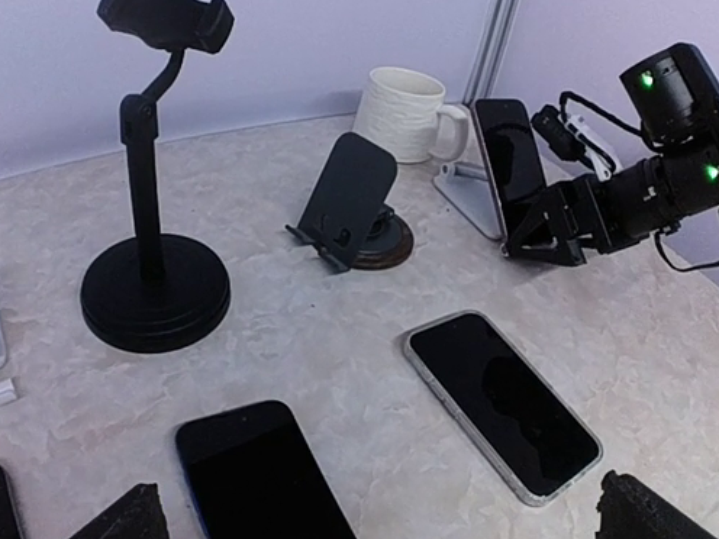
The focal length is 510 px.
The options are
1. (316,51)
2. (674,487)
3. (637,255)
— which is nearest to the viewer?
(674,487)

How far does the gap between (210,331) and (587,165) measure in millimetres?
326

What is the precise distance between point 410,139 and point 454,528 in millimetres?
410

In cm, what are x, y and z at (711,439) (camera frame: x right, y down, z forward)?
(27.9, 13.8, 32.6)

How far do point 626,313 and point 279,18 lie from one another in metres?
0.49

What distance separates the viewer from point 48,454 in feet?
0.81

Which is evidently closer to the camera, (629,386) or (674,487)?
(674,487)

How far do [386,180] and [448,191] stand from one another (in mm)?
180

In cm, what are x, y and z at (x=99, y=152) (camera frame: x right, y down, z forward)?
(-29.2, -12.9, 51.4)

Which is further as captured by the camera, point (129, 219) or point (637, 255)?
point (637, 255)

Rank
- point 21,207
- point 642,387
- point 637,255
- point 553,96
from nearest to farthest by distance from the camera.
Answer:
1. point 642,387
2. point 21,207
3. point 637,255
4. point 553,96

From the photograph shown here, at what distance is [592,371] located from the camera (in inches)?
14.52

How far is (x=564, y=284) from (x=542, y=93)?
0.41 metres

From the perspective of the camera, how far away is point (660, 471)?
0.30 metres

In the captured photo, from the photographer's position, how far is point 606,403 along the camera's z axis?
1.134 ft

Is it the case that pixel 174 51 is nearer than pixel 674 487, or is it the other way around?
pixel 174 51

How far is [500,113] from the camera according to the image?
1.512 feet

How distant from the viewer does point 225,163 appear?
515 millimetres

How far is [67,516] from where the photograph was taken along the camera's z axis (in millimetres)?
222

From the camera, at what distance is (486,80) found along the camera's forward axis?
2.601ft

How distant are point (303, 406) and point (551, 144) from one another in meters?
0.30

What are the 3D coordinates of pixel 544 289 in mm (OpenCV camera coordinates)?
(165, 18, 439)

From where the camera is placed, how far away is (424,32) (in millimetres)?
677
